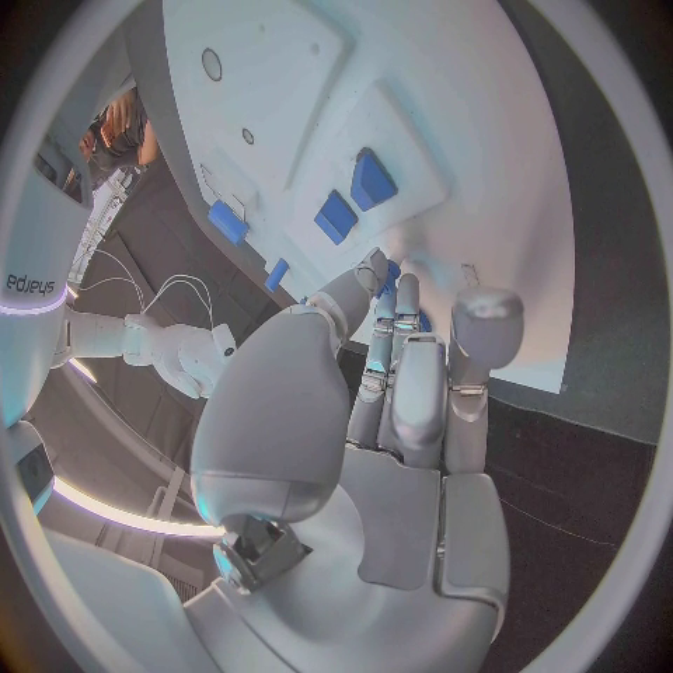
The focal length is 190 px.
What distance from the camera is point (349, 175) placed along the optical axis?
0.09 metres

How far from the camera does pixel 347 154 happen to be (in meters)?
0.08

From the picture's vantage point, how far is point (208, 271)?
0.95 meters

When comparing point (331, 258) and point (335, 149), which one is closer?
point (335, 149)

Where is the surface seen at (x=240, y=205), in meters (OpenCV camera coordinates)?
(-0.104, -0.110, 0.165)

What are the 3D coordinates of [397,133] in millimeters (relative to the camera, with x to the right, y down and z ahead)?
(24, -68, 60)

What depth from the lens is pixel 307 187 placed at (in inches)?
4.72

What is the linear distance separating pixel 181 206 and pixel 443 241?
4.574 feet

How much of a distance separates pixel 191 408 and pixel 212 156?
122.2 cm

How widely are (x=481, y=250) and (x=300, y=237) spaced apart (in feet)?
0.54

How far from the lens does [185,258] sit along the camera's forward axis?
0.88 metres

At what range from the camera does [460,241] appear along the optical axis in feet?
0.29

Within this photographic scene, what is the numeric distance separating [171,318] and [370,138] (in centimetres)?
128.7

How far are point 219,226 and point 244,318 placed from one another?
927mm

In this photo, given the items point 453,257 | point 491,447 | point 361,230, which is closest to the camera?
point 453,257

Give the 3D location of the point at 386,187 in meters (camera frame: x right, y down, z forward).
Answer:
(0.022, -0.057, 0.079)

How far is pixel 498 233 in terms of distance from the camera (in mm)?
68

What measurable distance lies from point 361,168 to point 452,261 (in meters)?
0.07

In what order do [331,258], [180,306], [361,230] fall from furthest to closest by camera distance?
1. [180,306]
2. [331,258]
3. [361,230]

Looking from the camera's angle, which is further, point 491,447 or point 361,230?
point 491,447

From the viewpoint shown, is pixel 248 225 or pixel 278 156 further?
pixel 248 225

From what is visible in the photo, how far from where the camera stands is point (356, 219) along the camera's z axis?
4.42 inches

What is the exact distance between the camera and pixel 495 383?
0.17 metres
